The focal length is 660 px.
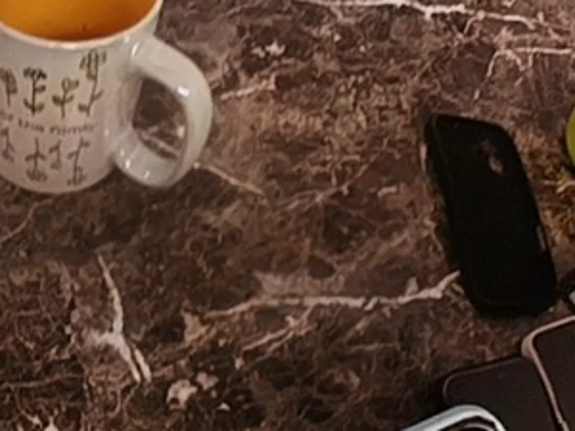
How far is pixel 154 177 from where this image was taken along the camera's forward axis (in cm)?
33.9

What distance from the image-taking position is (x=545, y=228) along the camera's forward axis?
0.458 m

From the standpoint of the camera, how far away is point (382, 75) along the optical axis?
1.589 feet

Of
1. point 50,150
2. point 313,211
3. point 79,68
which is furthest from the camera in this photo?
point 313,211

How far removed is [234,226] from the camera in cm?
37.2

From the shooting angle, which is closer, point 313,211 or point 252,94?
point 313,211

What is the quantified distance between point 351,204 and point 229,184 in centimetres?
7.9

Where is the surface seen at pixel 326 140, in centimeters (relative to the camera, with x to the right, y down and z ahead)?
(2.6, -4.9, 43.0)

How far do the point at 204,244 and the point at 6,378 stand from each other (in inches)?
5.11

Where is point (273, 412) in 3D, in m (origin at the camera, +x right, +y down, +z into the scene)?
(-0.007, 0.100, 0.323)

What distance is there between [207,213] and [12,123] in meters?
0.125

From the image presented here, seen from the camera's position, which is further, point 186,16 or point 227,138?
point 186,16

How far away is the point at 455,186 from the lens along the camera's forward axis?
17.30 inches

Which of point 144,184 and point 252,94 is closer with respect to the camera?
point 144,184

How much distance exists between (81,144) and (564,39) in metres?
0.512

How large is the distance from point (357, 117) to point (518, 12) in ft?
0.912

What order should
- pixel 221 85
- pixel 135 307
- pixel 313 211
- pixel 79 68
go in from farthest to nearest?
pixel 221 85
pixel 313 211
pixel 135 307
pixel 79 68

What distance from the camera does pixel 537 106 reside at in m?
0.534

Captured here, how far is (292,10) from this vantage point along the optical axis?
489 millimetres

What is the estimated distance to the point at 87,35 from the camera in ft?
1.062

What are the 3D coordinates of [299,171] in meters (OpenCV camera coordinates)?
(0.008, -0.027, 0.410)

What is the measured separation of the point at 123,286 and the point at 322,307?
0.110m

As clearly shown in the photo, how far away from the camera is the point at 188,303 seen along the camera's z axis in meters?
0.339
